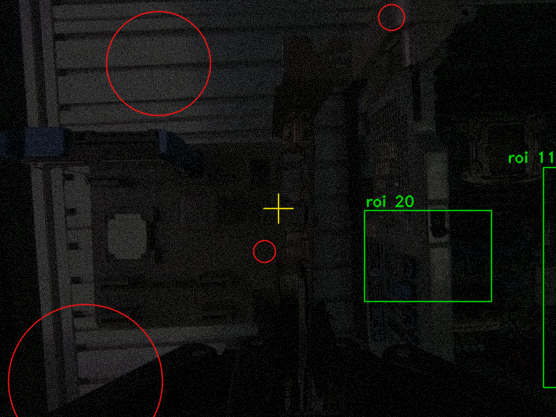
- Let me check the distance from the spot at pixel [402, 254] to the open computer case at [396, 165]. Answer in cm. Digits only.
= 7.5
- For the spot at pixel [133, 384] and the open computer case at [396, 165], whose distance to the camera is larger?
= open computer case at [396, 165]
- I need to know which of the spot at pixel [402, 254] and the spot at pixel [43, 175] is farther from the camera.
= spot at pixel [43, 175]
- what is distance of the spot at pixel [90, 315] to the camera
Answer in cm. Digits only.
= 39.9
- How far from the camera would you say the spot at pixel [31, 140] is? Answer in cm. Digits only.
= 23.3
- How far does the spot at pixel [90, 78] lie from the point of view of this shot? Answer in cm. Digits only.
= 39.3
